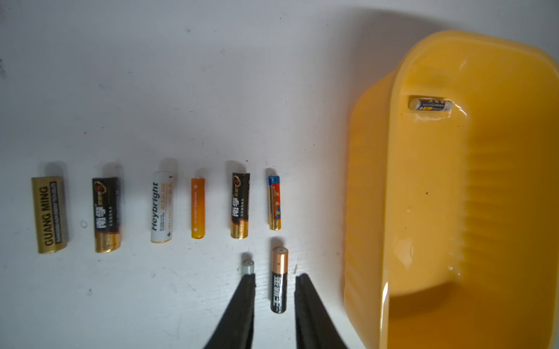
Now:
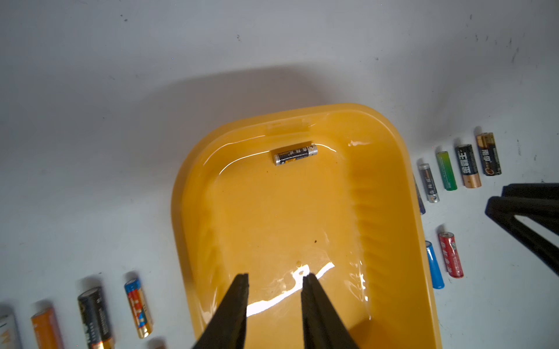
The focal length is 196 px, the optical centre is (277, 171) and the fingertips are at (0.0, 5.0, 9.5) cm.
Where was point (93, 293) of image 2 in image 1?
[247, 174]
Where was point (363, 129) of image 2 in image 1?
[528, 84]
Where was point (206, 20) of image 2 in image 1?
out of view
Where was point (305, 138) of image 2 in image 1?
[438, 92]
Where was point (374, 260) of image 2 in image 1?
[477, 223]
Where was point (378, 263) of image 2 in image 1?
[483, 227]
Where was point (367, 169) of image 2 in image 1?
[499, 133]
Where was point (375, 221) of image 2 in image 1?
[493, 185]
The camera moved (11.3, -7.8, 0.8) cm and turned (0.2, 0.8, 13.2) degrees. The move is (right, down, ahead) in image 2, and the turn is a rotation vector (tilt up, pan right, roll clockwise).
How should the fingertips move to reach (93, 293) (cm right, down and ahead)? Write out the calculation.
In image 1: (247, 174)
Lens distortion: small
Without the rotation = (247, 174) rotated by (-0.2, -0.8, -13.2) degrees = (246, 182)
Parallax in x = 246 - 93 = 153 px
Pixels from centre = 246 - 277 = -31 px
Depth = (focal length * move right - pixels from centre * move ahead) / parallax = (196 * 11.3 - (-31) * 0.8) / 153 = (2214.8 - (-24.8)) / 153 = 2239.6 / 153 = 14.6 cm
Right of the camera ~ -13.7 cm
Down from the camera ~ 8.6 cm
Offset = (right, down, depth) - fingertips = (-13.7, 8.6, 14.6) - (0.0, 5.0, 9.5) = (-13.7, 3.6, 5.1) cm
Would closing now pinch that exact spot? no
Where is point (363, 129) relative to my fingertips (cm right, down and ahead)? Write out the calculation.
In image 1: (528, 84)
Lens distortion: small
Without the rotation = (528, 84) rotated by (-0.2, -0.8, -13.2) degrees = (495, 33)
Parallax in x = 495 - 363 = 132 px
Pixels from centre = 495 - 277 = 218 px
Depth = (focal length * move right - pixels from centre * move ahead) / parallax = (196 * 11.3 - 218 * 0.8) / 132 = (2214.8 - 174.4) / 132 = 2040.4 / 132 = 15.5 cm
Right of the camera ~ 6.8 cm
Down from the camera ~ -3.1 cm
Offset = (right, down, depth) - fingertips = (6.8, -3.1, 15.5) - (0.0, 5.0, 9.5) = (6.8, -8.1, 6.0) cm
Would closing now pinch that exact spot? no
